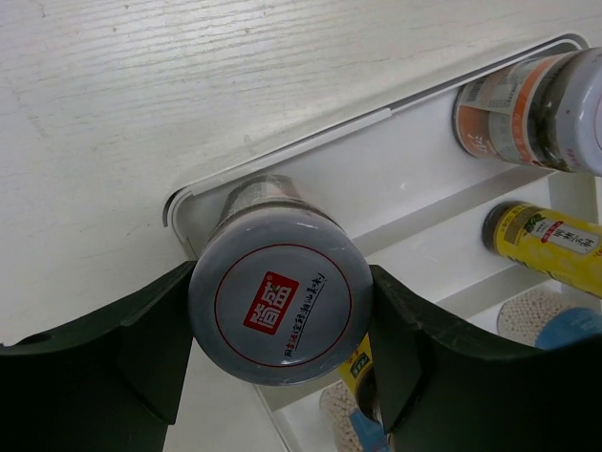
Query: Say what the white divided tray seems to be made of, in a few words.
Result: smooth white plastic
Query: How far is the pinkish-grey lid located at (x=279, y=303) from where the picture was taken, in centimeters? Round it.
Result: 12
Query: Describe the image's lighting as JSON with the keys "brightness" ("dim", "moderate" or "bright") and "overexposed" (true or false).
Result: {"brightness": "moderate", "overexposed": false}
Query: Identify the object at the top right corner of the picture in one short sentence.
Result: It is a jar with a grey lid and an orange and white label, lying on its side.
